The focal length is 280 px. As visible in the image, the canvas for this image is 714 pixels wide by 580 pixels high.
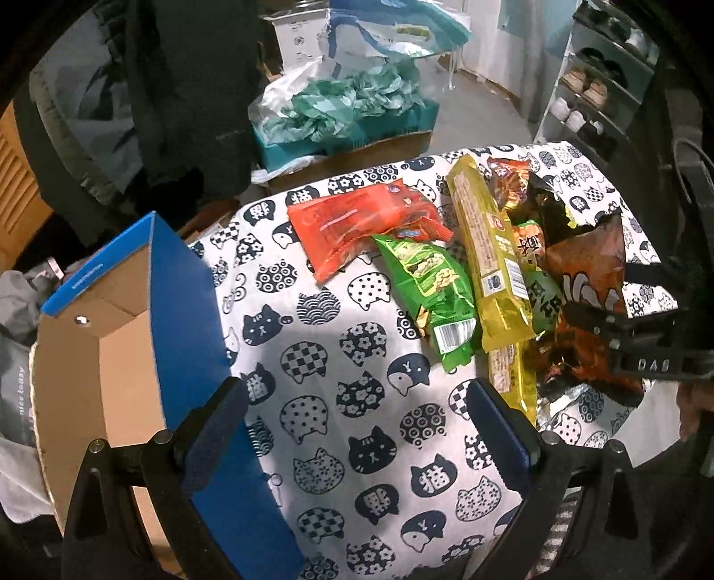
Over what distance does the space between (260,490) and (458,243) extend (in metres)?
0.30

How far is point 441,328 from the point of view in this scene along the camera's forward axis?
0.667ft

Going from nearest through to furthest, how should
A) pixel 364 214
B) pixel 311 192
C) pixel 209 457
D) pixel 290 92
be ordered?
pixel 209 457 < pixel 364 214 < pixel 311 192 < pixel 290 92

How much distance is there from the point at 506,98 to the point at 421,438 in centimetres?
181.6

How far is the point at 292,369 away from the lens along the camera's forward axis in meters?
0.22

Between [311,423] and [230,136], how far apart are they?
383 millimetres

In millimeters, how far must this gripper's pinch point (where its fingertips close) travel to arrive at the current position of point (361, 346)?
105

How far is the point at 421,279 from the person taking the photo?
0.714 ft

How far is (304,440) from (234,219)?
0.25 meters

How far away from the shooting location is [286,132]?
35.2 centimetres

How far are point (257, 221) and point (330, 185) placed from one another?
9.2 centimetres

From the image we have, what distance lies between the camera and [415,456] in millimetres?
193

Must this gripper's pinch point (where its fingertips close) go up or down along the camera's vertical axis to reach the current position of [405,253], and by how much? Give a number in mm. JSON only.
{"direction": "up", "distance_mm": 74}

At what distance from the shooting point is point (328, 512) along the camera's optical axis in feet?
0.55

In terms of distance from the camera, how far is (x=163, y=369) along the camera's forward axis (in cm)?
12.6

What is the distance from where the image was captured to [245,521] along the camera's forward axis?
0.12 meters

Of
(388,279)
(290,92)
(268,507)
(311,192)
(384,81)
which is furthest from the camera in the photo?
(290,92)

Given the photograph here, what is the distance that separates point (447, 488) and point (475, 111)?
1477 millimetres

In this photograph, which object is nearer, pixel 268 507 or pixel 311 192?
pixel 268 507

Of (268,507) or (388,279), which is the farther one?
(388,279)

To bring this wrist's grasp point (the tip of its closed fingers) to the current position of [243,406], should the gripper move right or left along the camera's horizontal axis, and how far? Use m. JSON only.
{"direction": "left", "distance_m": 0.046}

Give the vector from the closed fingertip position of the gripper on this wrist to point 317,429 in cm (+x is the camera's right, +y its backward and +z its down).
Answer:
(-3.0, -6.9, 6.8)

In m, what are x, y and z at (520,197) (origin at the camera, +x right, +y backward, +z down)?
(0.186, -0.251, -0.116)

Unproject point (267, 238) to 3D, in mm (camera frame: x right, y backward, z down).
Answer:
(-92, -273, -65)

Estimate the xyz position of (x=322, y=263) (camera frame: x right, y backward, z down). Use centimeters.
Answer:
(-2.8, -23.0, -3.1)

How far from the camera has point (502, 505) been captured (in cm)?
15.9
